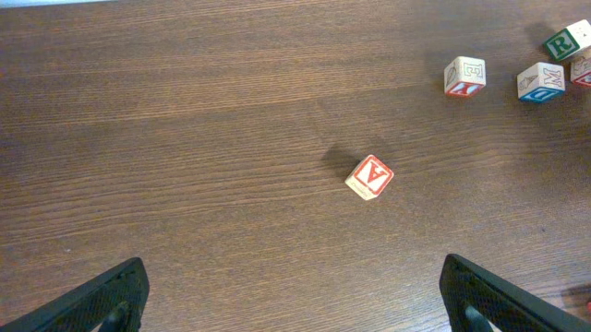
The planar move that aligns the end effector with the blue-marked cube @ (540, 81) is 26.7 cm to the right and 1.3 cm up.
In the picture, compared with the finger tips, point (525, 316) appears lower.
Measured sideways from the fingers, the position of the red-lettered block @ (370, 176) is 7.0 cm to the right.
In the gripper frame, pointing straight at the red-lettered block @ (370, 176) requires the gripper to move down.
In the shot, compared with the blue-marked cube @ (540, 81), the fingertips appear lower.
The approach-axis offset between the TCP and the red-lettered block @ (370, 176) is 17.7 cm.
